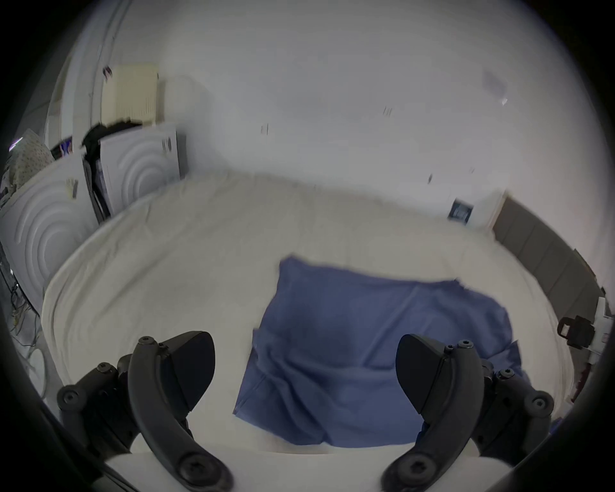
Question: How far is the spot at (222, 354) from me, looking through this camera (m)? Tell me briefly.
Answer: About 0.246 metres from the camera.

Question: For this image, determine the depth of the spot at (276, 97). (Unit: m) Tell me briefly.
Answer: Maybe 0.697 metres.

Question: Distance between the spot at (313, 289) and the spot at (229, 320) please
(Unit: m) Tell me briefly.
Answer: About 0.182 metres apart.

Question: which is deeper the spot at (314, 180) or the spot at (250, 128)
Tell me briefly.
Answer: The spot at (314, 180) is the more distant one.

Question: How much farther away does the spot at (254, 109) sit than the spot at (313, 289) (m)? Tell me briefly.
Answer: By about 0.334 metres.

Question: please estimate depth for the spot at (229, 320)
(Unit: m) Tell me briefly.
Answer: 0.300 metres from the camera.

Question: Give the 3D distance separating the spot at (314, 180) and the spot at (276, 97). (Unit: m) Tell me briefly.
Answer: I'd say 0.494 metres.

